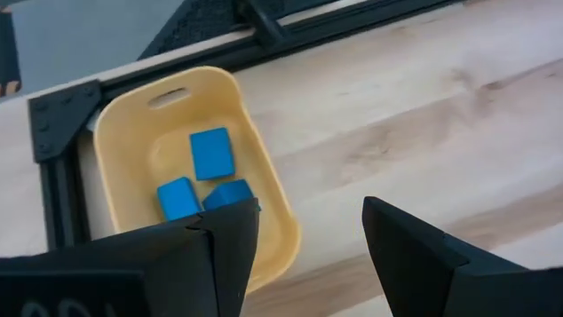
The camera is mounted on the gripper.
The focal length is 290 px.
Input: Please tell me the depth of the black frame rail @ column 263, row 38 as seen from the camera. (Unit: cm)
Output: 26.3 cm
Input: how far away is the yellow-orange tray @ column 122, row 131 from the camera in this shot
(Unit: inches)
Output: 8.6 in
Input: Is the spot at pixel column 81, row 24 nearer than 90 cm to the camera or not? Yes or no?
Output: no
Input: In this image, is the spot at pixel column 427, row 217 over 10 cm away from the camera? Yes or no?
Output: yes
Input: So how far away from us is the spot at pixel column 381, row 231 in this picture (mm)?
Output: 88 mm
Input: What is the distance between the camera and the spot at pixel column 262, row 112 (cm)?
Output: 26.8 cm
